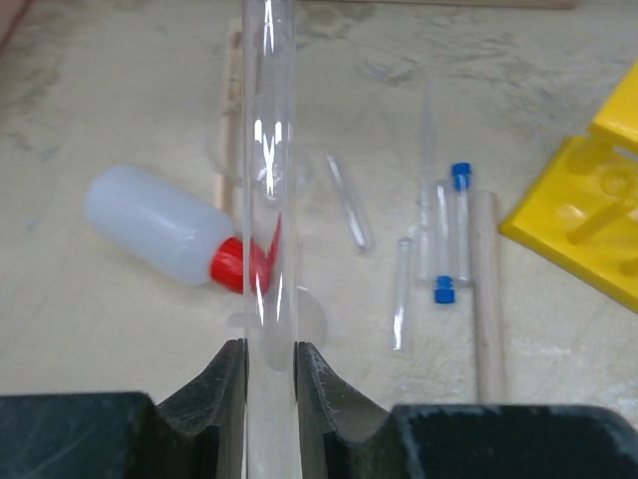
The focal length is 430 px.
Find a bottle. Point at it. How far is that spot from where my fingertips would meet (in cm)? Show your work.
Where the fingertips would meet: pixel (272, 351), depth ≈ 14.6 cm
Bottle: pixel (150, 217), depth ≈ 29.9 cm
Forward = object depth - fingertip depth = 29.9 - 14.6 = 15.3 cm
Right of the fingertips ≈ -8.7 cm
Down from the fingertips ≈ -5.5 cm
Total distance = √(forward² + right² + down²) = √(15.3² + (-8.7)² + (-5.5)²) = 18.4 cm
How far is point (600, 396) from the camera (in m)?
0.250
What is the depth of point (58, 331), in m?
0.362
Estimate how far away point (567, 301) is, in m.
0.265
